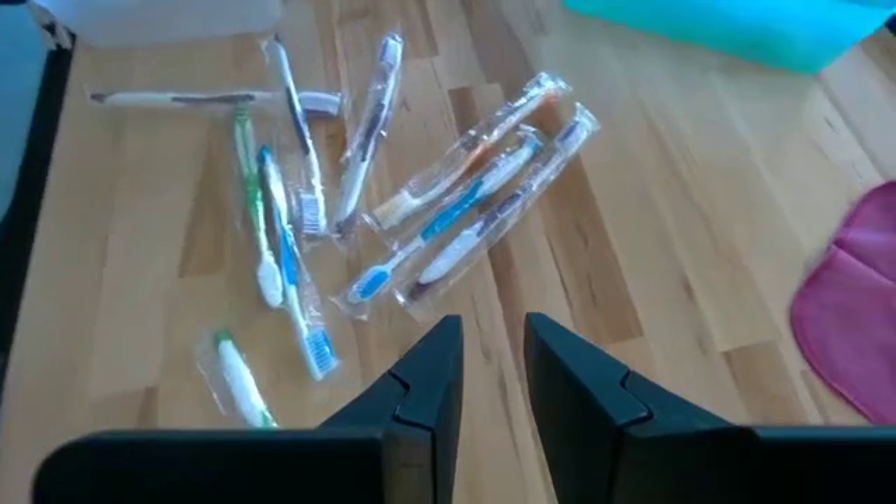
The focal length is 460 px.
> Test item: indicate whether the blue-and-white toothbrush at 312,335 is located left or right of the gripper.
left
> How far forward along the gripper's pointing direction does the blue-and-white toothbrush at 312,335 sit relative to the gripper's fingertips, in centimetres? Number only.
15.0
